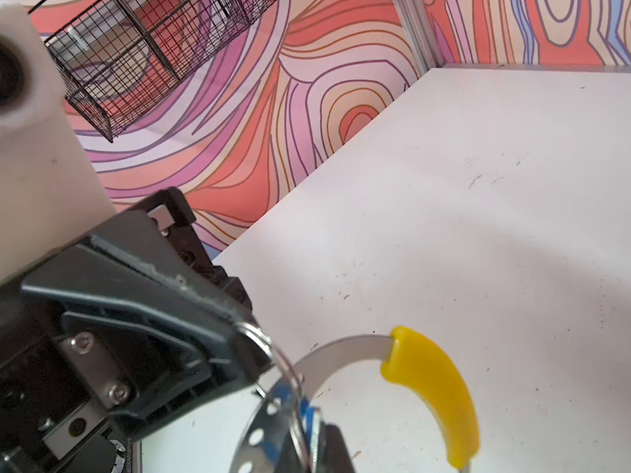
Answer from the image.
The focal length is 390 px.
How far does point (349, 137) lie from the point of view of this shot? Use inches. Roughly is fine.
31 in
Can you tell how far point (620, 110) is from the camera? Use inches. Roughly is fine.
17 in
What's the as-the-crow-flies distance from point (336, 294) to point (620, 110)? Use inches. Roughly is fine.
14 in
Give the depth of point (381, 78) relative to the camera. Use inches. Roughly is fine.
30 in
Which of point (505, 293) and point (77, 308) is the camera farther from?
Point (505, 293)
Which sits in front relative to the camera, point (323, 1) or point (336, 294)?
Point (336, 294)
